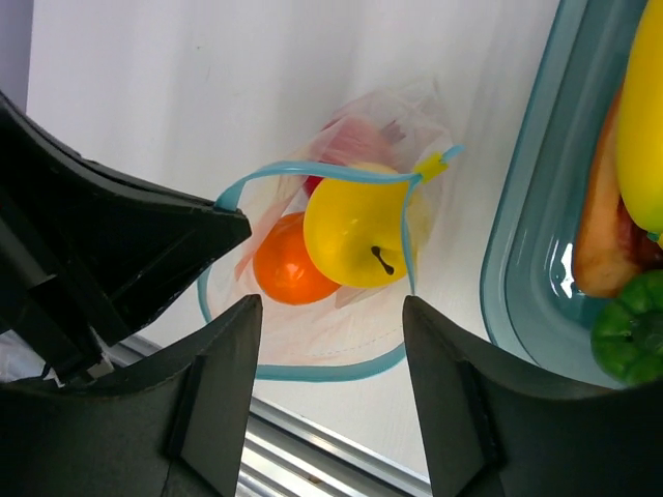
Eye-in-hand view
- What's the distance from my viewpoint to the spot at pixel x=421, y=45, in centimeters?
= 32.6
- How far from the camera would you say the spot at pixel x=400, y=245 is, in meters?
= 0.242
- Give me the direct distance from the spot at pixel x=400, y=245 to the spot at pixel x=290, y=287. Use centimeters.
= 8.7
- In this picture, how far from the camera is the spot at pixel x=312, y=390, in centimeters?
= 39.3
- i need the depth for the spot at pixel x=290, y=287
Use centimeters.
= 28.5
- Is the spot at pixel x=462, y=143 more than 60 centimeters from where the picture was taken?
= no
